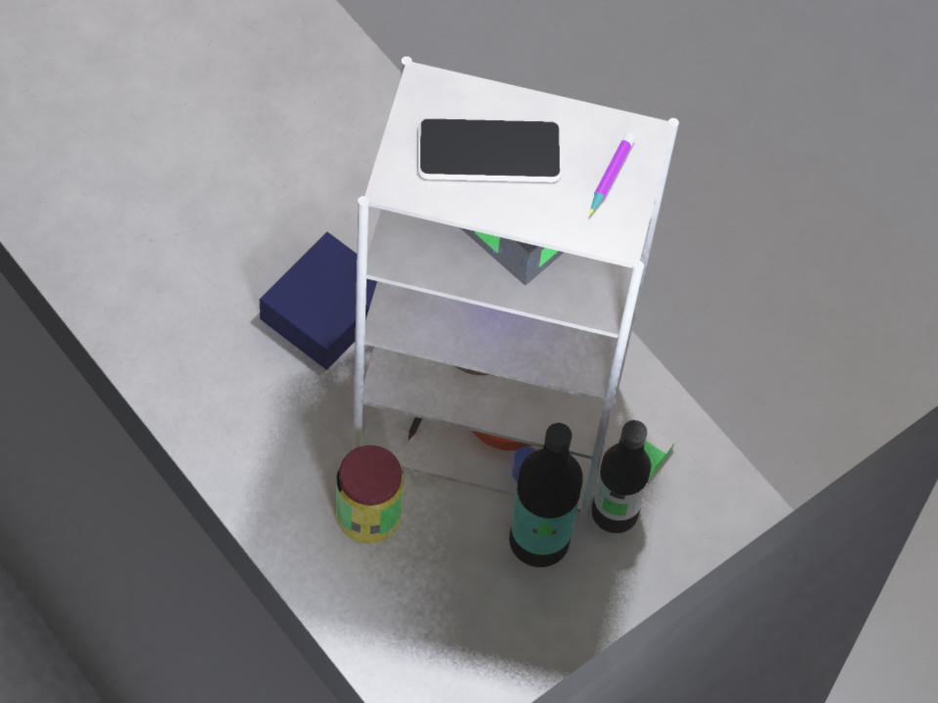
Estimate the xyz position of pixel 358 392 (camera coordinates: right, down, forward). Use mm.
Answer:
(-133, 48, 3053)

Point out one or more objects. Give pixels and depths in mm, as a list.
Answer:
- jar (369, 494): 3068 mm

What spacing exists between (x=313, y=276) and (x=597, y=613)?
56.8 cm

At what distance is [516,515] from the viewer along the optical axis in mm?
3092

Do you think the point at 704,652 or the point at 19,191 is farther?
the point at 19,191

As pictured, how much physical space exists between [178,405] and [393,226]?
0.543 meters

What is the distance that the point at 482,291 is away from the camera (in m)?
2.806

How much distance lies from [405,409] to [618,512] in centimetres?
29.7

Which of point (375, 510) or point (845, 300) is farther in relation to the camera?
point (845, 300)

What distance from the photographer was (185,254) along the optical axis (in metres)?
3.353

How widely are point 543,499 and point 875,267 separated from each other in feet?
4.896

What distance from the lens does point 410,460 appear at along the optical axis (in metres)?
3.222

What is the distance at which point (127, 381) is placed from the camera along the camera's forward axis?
3.263m

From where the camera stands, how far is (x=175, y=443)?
3.226 metres

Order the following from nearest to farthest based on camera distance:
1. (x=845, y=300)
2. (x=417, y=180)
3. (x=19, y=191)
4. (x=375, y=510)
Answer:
(x=417, y=180) < (x=375, y=510) < (x=19, y=191) < (x=845, y=300)

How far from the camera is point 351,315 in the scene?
325.9 cm

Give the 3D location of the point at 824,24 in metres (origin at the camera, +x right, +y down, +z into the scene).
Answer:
(0.634, -0.583, 4.558)

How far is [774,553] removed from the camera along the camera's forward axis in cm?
261.9
